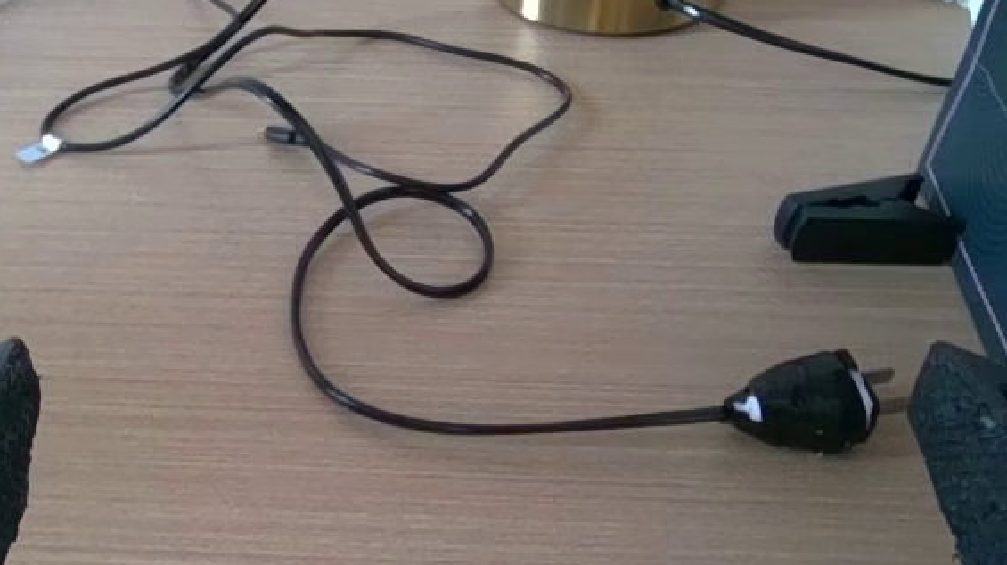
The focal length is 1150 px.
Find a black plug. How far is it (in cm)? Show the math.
Location: (804, 407)
Edge pixels: (751, 381), (878, 416)
Apparent size = sqrt((878 - 751)^2 + (416 - 381)^2) = 132 px
True size: about 4.0 cm
Depth = focal length * true size / apparent size = 1150 * 4.0 / 132 = 34.8 cm
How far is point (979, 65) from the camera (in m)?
0.397
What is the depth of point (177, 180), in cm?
45.9
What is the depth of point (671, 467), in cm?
35.4
